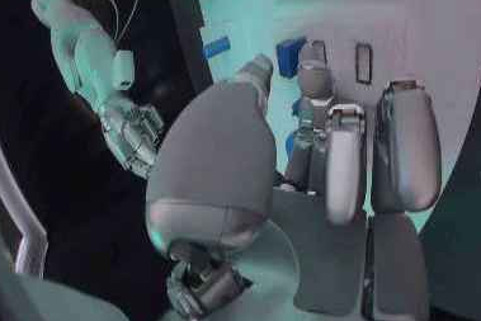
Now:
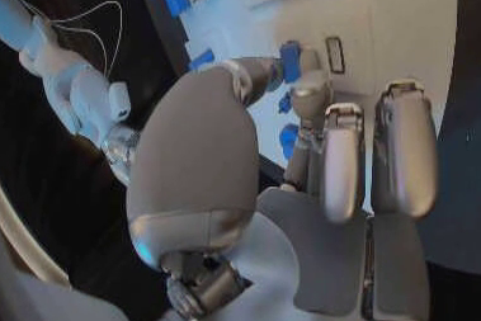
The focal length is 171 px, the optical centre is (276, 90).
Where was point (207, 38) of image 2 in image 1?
[225, 26]
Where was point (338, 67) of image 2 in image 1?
[364, 77]
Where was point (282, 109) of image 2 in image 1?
[294, 113]
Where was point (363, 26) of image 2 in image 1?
[397, 38]
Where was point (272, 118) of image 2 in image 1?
[280, 121]
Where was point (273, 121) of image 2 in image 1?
[281, 124]
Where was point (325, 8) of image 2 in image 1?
[360, 13]
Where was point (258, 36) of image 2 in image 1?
[281, 31]
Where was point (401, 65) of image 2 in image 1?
[429, 87]
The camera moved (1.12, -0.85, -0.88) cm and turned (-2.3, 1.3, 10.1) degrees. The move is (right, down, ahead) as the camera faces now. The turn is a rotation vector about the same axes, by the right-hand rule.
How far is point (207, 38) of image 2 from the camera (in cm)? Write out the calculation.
Match in image 1: (225, 26)
Lens distortion: too large to triangulate
Depth by eye ≈ 24.4 cm
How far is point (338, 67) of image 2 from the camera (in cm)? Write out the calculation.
Match in image 1: (364, 77)
Lens distortion: too large to triangulate
Depth by eye ≈ 12.1 cm
